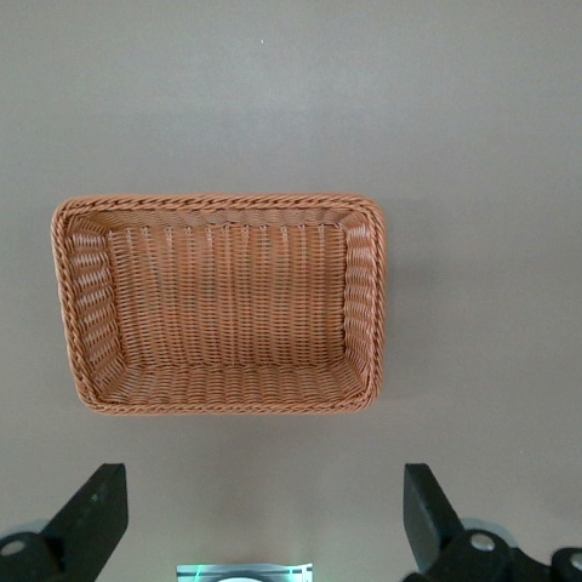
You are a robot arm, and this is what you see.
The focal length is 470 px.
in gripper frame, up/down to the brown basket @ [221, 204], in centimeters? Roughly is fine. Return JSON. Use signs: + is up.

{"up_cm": 13}

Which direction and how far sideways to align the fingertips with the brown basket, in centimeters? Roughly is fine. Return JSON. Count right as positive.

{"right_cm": -7}

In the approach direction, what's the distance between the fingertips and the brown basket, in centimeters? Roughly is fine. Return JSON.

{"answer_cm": 32}

